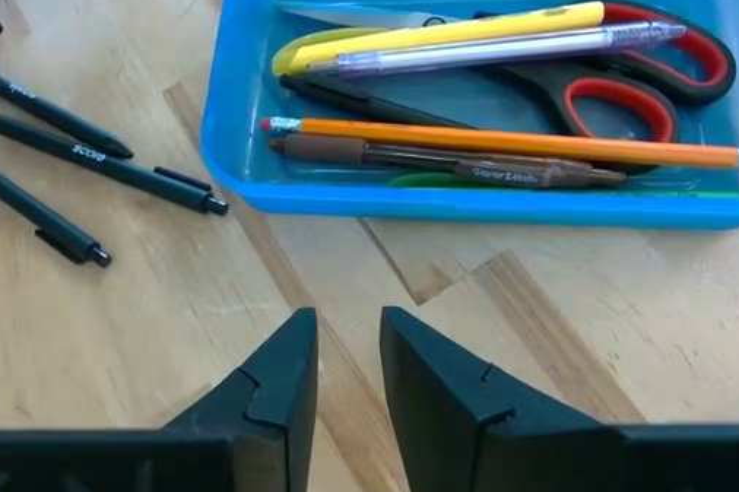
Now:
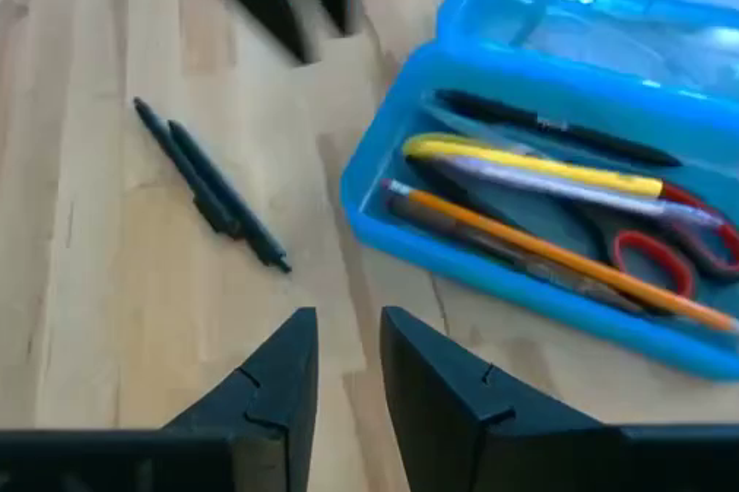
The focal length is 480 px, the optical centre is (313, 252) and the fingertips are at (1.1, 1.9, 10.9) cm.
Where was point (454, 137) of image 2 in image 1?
[330, 33]
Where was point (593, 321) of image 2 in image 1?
[571, 215]
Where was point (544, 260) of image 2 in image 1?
[489, 155]
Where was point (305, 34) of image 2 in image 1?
out of view
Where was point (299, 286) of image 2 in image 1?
[204, 295]
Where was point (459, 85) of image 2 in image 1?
out of view
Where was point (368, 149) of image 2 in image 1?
[225, 88]
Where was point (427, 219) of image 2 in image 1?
[331, 152]
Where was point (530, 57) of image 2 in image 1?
out of view
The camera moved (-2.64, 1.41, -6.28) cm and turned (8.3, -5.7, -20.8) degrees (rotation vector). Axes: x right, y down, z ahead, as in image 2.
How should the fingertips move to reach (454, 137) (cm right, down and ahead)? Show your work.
Match in image 1: (330, 33)
Lens distortion: small
Without the rotation = (330, 33) rotated by (-8.3, 5.7, 20.8) degrees = (437, 136)
Parallax in x = 437 - 454 = -17 px
Pixels from centre = 437 - 313 = 124 px
Depth = (focal length * move right - pixels from centre * move ahead) / parallax = (480 * (-2.64) - 124 * (-6.28)) / (-17) = (-1267.2 - (-778.72)) / (-17) = -488.48 / (-17) = 28.7 cm
Right of the camera = (x - centre x) * depth / focal length = (454 - 313) * 28.7 / 480 = 8.4 cm
Down from the camera = (y - centre y) * depth / focal length = (137 - 252) * 28.7 / 480 = -6.9 cm
Offset = (right, down, depth) - fingertips = (8.4, -6.9, 28.7) - (1.1, 1.9, 10.9) = (7.3, -8.8, 17.8) cm
Between the fingers? no
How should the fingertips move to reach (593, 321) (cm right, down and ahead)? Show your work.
Match in image 1: (571, 215)
Lens distortion: small
Without the rotation = (571, 215) rotated by (-8.3, 5.7, 20.8) degrees = (623, 393)
Parallax in y = 393 - 321 = 72 px
Pixels from centre = 393 - 252 = 141 px
Depth = (focal length * move down - pixels from centre * move ahead) / parallax = (480 * 1.41 - 141 * (-6.28)) / 72 = (676.8 - (-885.48)) / 72 = 1562.28 / 72 = 21.7 cm
Right of the camera: about 12.8 cm
Down from the camera: about 3.2 cm
Offset = (right, down, depth) - fingertips = (12.8, 3.2, 21.7) - (1.1, 1.9, 10.9) = (11.7, 1.3, 10.8) cm
Between the fingers? no
